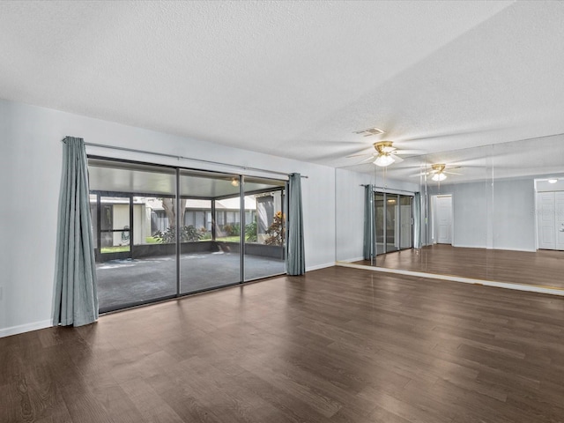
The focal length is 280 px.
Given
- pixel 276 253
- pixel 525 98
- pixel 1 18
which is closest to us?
pixel 1 18

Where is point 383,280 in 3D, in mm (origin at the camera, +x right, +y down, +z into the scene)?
(2055, 1397, 5637)

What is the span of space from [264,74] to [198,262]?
5.52 meters

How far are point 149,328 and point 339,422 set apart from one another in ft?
7.97

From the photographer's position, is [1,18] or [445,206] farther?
[445,206]

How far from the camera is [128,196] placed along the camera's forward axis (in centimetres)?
558

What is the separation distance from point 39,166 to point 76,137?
21.4 inches

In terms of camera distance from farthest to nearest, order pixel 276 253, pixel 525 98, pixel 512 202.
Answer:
1. pixel 276 253
2. pixel 512 202
3. pixel 525 98

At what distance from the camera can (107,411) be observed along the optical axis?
1834mm

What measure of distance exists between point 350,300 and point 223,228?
11.4 feet

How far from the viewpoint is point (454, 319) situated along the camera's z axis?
343 centimetres

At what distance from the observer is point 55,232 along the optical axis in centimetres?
337

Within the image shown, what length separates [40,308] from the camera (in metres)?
3.26

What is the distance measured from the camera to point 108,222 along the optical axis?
184 inches

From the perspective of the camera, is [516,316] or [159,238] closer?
[516,316]

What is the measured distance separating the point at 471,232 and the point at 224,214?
18.1ft

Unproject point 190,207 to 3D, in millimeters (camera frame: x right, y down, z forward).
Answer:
(-1949, -85, 5965)

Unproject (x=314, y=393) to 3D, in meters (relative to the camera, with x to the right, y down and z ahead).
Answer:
(0.23, 1.31, 2.00)

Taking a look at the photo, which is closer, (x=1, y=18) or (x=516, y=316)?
(x=1, y=18)

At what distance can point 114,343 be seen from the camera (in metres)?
2.86

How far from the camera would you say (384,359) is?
247cm

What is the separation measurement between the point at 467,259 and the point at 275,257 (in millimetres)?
4684

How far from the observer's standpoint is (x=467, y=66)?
94.0 inches
